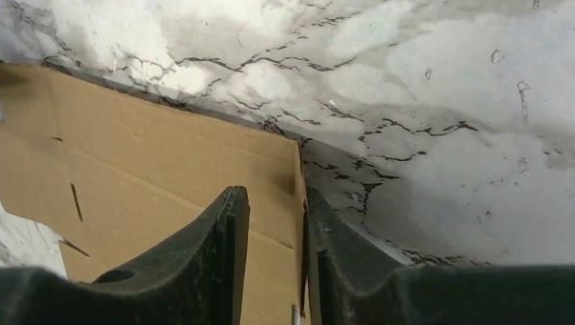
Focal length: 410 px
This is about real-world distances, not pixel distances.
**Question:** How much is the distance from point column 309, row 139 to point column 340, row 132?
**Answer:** about 1.4 centimeters

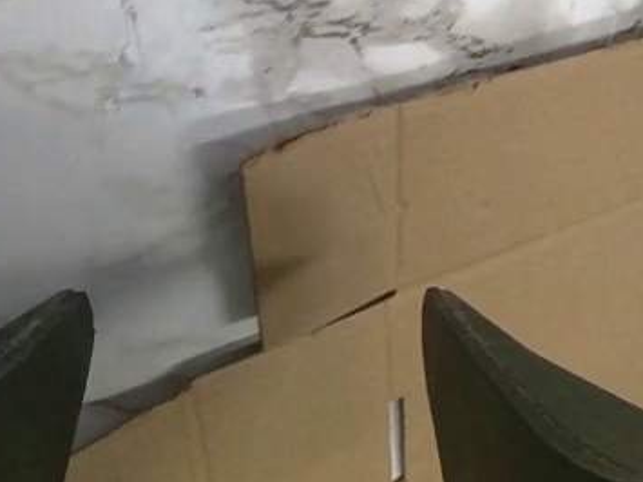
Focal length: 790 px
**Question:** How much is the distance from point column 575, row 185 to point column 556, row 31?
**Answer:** about 4.1 centimeters

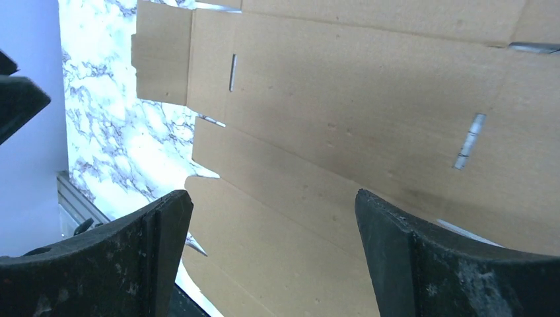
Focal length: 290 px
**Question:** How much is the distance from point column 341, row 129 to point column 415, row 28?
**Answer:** about 7.0 centimeters

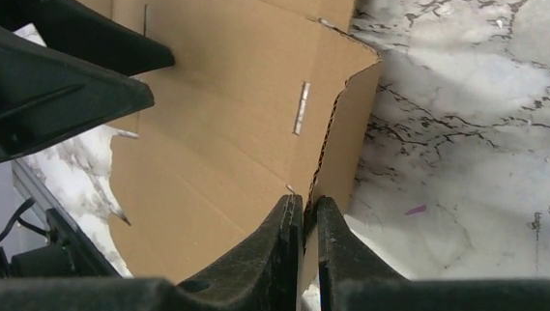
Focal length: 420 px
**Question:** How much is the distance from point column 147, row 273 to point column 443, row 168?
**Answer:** about 31.9 centimeters

